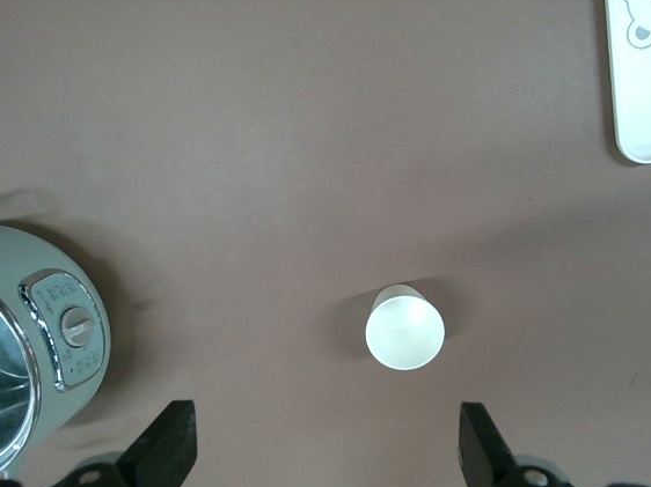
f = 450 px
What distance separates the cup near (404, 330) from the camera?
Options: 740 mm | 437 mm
437 mm
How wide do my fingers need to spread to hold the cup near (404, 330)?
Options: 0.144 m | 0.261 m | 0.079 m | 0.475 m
0.079 m
